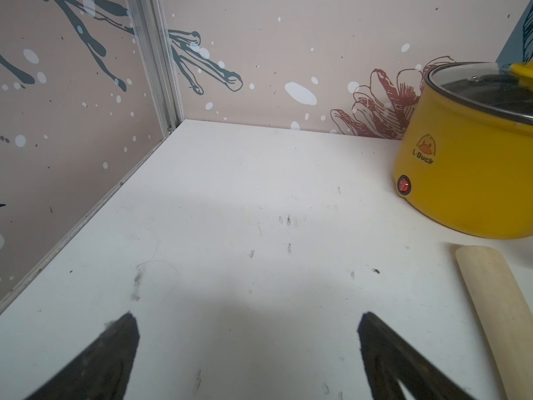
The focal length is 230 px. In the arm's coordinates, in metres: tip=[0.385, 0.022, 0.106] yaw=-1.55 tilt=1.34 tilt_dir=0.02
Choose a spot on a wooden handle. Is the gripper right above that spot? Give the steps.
Wooden handle: at (479, 261)
Where the gripper would land: (248, 385)
Error right in the image ~ 0.208 m
Error up in the image ~ 0.076 m
Image right, in the arm's axes = (cos(yaw), sin(yaw)) = (cos(-1.55), sin(-1.55)) = (0.021, -1.000)
Image up, in the arm's axes = (-sin(yaw), cos(yaw)) = (1.000, 0.021)
Move = error right * image right + error up * image up = 0.208 * (0.021, -1.000) + 0.076 * (1.000, 0.021) = (0.080, -0.206) m
Target = tip + move = (0.385, 0.022) + (0.080, -0.206) = (0.465, -0.184) m
Length of the move = sqrt(0.080**2 + (-0.206)**2) = 0.221 m
Lined up (within 0.02 m)? 0.221 >= 0.02, so no
